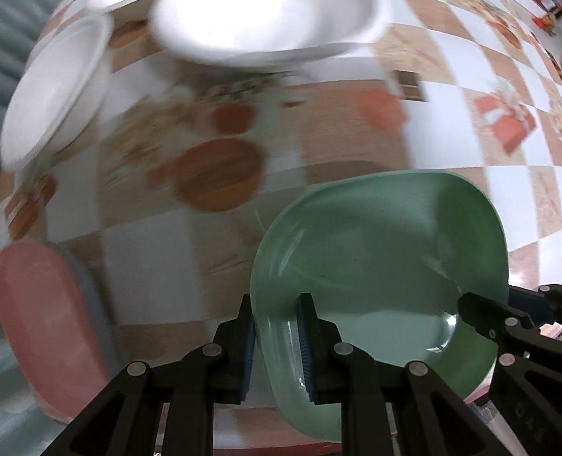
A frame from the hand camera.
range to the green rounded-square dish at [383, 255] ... 128 mm.
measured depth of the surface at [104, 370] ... 126 mm.
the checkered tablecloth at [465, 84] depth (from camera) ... 126 mm.
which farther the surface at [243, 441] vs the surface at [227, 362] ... The surface at [243, 441].
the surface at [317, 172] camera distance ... 127 mm.
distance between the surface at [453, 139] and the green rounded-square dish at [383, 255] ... 90 mm.
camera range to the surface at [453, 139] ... 125 mm.
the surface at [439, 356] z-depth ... 122 mm.
